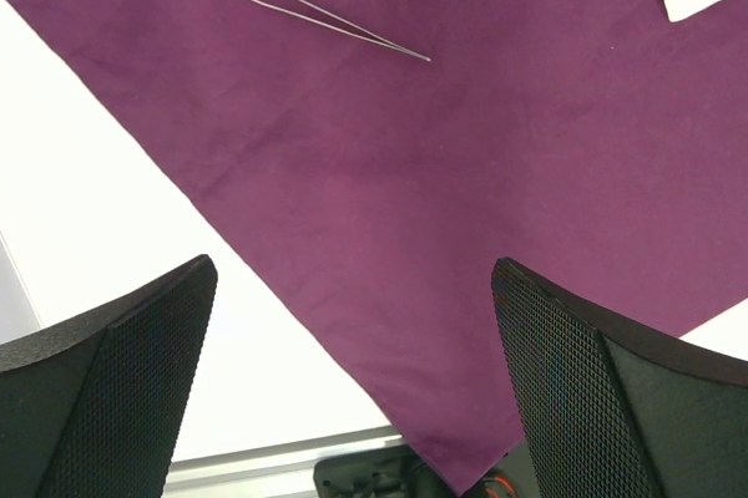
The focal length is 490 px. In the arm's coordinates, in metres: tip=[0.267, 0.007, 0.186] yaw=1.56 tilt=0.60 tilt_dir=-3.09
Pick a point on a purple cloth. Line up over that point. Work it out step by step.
Purple cloth: pixel (569, 140)
Where the gripper would land: (367, 166)
Gap right in the picture ≈ 0.128 m
Gap up in the picture ≈ 0.018 m
Picture right, in the arm's axes = (cos(yaw), sin(yaw)) = (cos(1.56), sin(1.56)) = (0.011, 1.000)
Picture up, in the arm's axes = (-sin(yaw), cos(yaw)) = (-1.000, 0.011)
Move = gap right × picture right + gap up × picture up = 0.128 × (0.011, 1.000) + 0.018 × (-1.000, 0.011) = (-0.017, 0.128) m
Target = tip + move = (0.267, 0.007) + (-0.017, 0.128) = (0.250, 0.135) m
Distance to move = √((-0.017)² + 0.128²) = 0.129 m
Lined up to begin with (within 0.02 m)? 0.129 ≥ 0.02, so no
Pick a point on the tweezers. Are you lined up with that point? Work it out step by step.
Tweezers: pixel (372, 37)
Where the gripper would land: (367, 166)
Gap right in the picture ≈ 0.002 m
Gap up in the picture ≈ 0.079 m
Picture right, in the arm's axes = (cos(yaw), sin(yaw)) = (cos(1.56), sin(1.56)) = (0.011, 1.000)
Picture up, in the arm's axes = (-sin(yaw), cos(yaw)) = (-1.000, 0.011)
Move = gap right × picture right + gap up × picture up = 0.002 × (0.011, 1.000) + 0.079 × (-1.000, 0.011) = (-0.079, 0.003) m
Target = tip + move = (0.267, 0.007) + (-0.079, 0.003) = (0.188, 0.010) m
Distance to move = √((-0.079)² + 0.003²) = 0.079 m
Lined up (within 0.02 m)? 0.079 ≥ 0.02, so no
